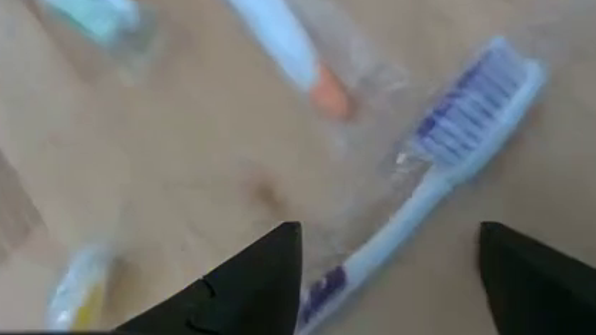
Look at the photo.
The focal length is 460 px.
Determine whether the point at <504, 201> is located at a distance greater than 5.4 cm from the camera. -> Yes.
How far off is the point at <375, 177> from the point at <149, 180>, in centimeters? -> 7.2 cm or so.
Work out how much farther the point at <149, 180> lies from the camera than the point at <389, 275> does. Give it in centimeters. -> It's 3.3 cm deeper.
what's the real distance the point at <458, 53> to the point at <585, 148>
Give it in centimeters. -> Straight line: 3.6 cm.
the point at <585, 148> further from lens than the point at <16, 164> -> No.
